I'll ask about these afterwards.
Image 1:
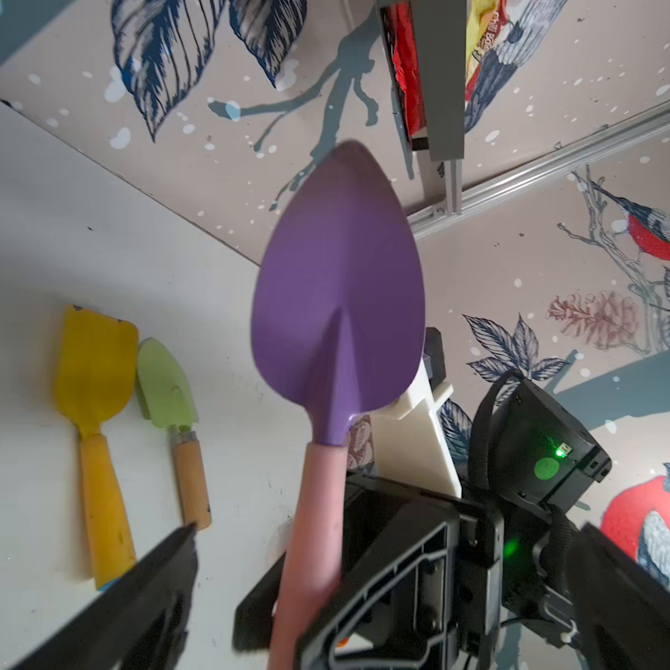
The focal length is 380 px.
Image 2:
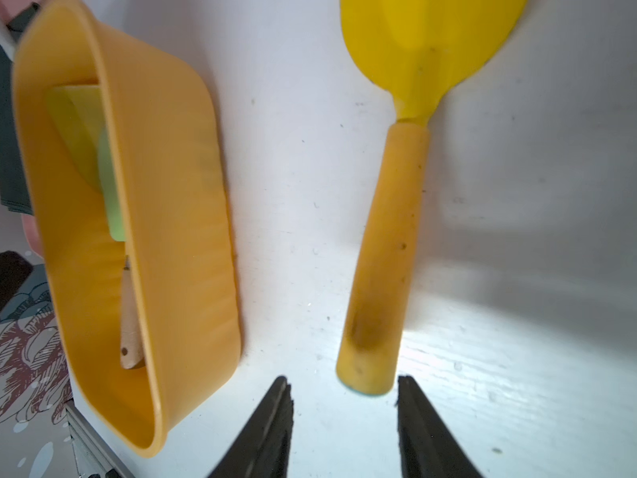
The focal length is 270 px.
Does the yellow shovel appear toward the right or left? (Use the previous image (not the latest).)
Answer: left
